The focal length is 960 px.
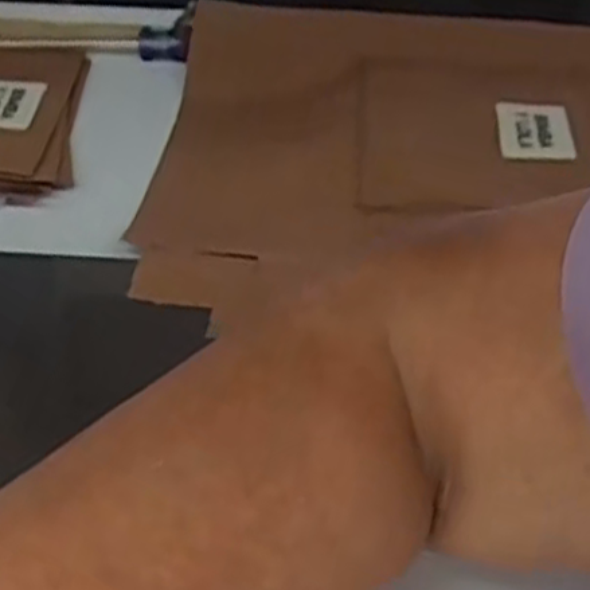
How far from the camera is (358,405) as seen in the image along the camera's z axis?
265mm

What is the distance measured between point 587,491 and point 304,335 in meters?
0.085

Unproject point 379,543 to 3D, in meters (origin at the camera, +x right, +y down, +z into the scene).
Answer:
(0.024, 0.072, 0.278)

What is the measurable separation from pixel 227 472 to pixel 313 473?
24 mm

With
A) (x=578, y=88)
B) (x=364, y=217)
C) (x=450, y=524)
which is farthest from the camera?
(x=578, y=88)

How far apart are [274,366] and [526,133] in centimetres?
35.3

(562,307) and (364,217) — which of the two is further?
(364,217)

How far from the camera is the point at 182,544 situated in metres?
0.249

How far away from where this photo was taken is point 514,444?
25.3 centimetres

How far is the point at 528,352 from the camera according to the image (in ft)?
0.831

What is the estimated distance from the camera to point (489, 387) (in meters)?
0.258

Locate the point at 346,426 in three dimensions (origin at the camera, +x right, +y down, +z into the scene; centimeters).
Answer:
(1.4, 3.6, 26.3)

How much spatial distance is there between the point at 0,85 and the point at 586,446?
0.457 m

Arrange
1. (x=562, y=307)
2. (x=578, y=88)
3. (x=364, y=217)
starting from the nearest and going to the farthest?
1. (x=562, y=307)
2. (x=364, y=217)
3. (x=578, y=88)

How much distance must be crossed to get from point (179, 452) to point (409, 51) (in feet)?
1.488

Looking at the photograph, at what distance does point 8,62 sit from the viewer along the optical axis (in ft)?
2.009

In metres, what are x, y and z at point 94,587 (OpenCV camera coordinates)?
(-0.051, 0.075, 0.243)

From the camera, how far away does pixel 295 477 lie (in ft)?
0.847

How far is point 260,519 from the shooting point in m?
0.255

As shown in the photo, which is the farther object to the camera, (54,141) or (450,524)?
(54,141)

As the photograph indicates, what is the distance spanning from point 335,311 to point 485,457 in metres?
0.058

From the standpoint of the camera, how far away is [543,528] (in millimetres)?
271
